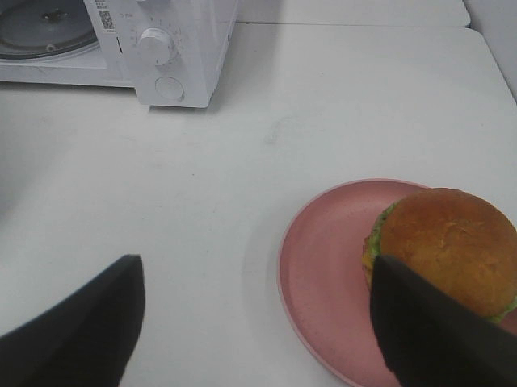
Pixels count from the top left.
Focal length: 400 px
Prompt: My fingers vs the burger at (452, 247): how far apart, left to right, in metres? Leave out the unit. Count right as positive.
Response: +0.133

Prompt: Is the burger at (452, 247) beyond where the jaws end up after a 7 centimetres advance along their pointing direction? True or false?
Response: true

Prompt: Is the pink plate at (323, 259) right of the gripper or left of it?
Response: right

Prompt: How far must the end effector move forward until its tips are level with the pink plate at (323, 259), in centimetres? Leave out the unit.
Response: 22.1

